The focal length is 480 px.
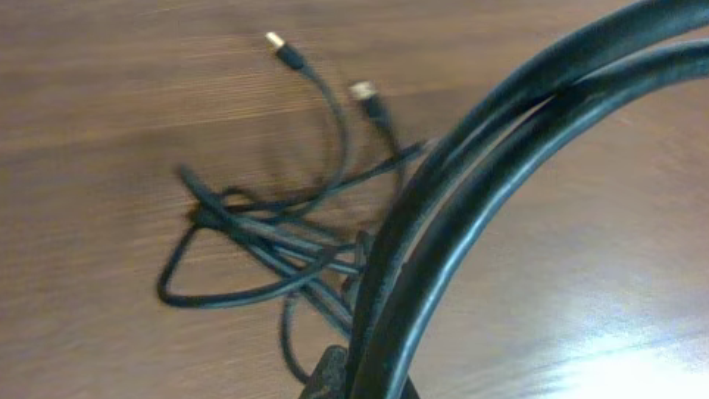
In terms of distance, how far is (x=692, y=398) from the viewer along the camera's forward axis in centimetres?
41.4

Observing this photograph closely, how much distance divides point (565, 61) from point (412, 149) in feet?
1.05

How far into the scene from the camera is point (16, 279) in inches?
13.25

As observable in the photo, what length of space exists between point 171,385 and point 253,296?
85 mm

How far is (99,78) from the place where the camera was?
1.163 ft

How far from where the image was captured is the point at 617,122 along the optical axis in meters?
0.42

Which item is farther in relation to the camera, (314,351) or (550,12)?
(550,12)

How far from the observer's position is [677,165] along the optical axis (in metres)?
0.43

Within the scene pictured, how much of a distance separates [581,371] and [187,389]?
12.58 inches

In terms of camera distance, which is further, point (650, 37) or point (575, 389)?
point (575, 389)

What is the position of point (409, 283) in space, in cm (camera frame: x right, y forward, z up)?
(0.8, 6.9, -1.2)

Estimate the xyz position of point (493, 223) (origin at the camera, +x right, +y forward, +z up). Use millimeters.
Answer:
(116, 396, -20)

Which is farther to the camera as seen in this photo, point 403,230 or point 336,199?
point 336,199

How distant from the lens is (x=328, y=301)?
369 millimetres

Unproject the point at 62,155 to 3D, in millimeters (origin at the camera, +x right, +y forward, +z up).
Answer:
(-209, 347, 32)

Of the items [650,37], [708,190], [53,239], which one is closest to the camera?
[650,37]

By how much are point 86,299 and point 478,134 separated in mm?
350

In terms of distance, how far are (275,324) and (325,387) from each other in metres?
0.30

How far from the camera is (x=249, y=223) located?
0.36 metres

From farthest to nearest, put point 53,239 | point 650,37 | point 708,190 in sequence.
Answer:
point 708,190, point 53,239, point 650,37

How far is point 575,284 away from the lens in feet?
1.32

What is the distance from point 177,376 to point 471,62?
13.32 inches

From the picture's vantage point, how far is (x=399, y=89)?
0.39 meters
